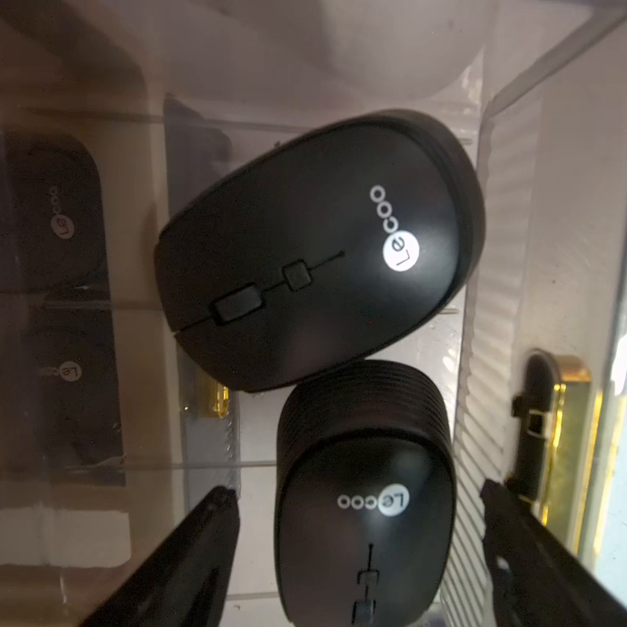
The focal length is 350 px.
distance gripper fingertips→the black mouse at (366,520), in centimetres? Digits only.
1.1
